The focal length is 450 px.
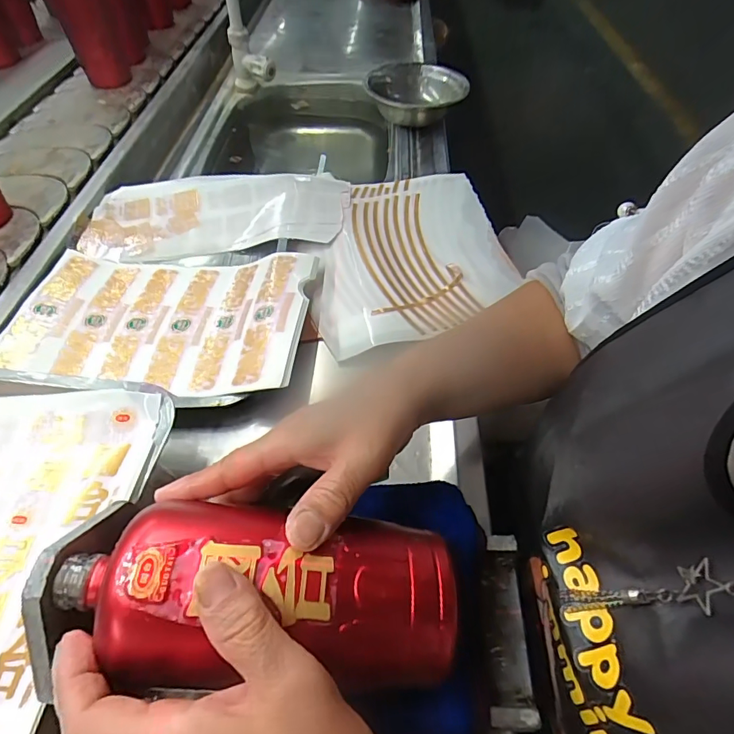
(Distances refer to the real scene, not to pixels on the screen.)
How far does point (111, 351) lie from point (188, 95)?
66.4 centimetres

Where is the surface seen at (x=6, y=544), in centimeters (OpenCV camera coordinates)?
(-24.3, 12.0, 30.2)

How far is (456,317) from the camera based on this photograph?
0.466m

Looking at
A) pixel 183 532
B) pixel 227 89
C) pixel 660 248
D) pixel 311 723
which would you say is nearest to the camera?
pixel 311 723

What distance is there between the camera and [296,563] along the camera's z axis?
0.207 meters

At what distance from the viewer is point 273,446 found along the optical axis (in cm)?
24.3

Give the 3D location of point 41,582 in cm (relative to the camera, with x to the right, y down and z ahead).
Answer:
(-15.5, 10.2, 21.3)

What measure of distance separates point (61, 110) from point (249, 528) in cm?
93.8

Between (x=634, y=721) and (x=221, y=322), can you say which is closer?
(x=634, y=721)

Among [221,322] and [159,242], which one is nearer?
[221,322]

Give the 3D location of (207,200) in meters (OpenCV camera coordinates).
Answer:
(-0.214, -0.223, 0.602)

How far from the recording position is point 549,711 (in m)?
0.300

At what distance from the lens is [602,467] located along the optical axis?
0.715 feet

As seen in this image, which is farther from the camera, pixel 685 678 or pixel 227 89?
pixel 227 89

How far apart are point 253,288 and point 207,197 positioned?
20.7 centimetres

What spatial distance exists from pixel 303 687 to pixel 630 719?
14.3cm

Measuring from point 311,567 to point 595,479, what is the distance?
5.65 inches

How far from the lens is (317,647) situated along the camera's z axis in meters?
0.200

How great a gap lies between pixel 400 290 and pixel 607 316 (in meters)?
0.231

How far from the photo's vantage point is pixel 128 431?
34.5cm

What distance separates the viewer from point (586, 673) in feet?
0.698

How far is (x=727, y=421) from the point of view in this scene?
0.518ft

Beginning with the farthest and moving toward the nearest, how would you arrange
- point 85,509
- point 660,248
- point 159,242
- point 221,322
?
point 159,242 > point 221,322 > point 85,509 > point 660,248
